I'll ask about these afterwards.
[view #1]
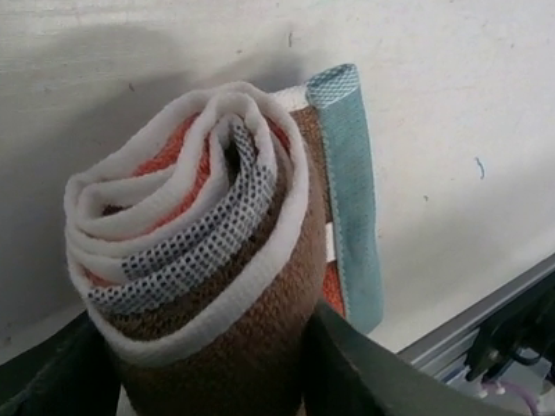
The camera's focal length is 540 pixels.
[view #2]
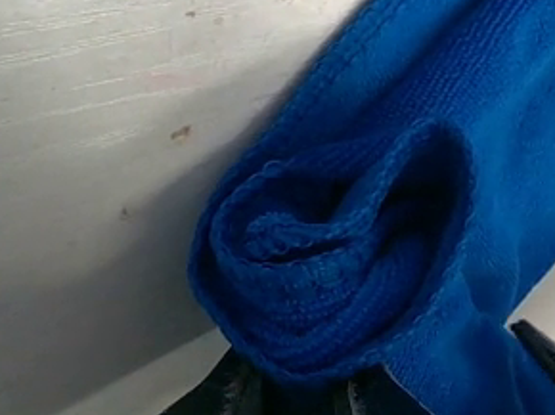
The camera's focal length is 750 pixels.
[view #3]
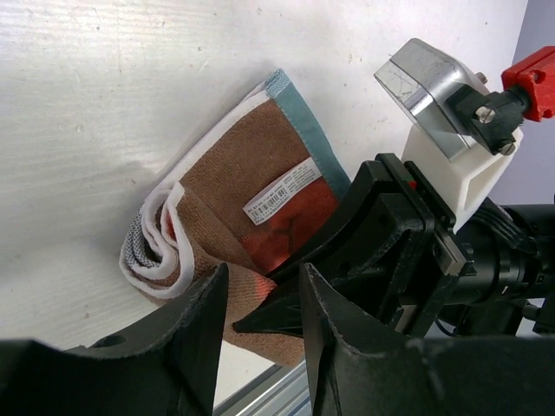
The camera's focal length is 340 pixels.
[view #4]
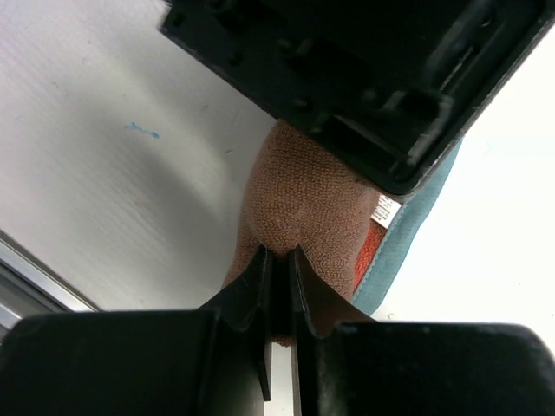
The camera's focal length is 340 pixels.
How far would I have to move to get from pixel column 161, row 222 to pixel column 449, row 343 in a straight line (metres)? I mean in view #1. They're about 0.348 metres apart.
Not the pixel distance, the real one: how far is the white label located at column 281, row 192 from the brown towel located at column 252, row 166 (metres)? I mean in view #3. Roughly 0.028 metres.
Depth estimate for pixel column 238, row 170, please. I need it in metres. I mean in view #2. 0.129 metres.
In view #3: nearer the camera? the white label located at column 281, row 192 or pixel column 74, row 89 Pixel column 74, row 89 is closer to the camera.
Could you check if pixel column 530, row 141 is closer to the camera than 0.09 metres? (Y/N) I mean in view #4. N
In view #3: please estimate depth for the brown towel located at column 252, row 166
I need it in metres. Estimated at 0.216 metres.
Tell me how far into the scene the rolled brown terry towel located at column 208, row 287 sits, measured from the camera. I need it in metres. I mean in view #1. Looks like 0.102 metres.
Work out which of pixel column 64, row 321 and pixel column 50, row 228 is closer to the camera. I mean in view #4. pixel column 64, row 321
